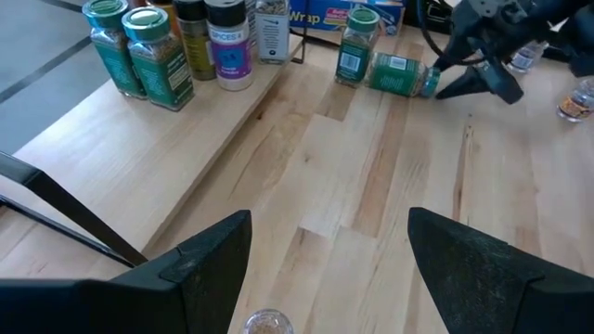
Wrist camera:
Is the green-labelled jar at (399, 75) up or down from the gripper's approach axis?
up
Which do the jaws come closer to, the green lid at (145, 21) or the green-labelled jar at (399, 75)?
the green lid
